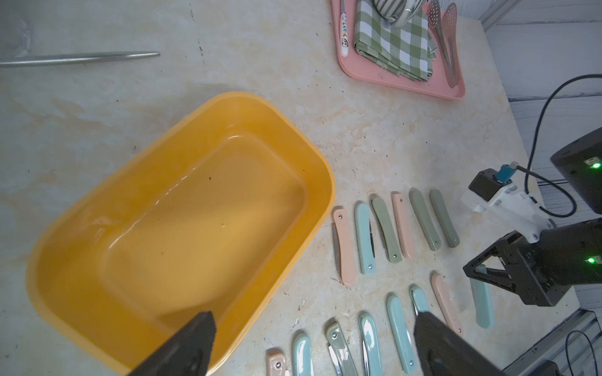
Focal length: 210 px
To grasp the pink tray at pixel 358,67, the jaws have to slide right.
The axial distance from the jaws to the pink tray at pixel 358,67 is 38 cm.
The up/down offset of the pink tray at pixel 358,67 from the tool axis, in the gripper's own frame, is 11 cm up.
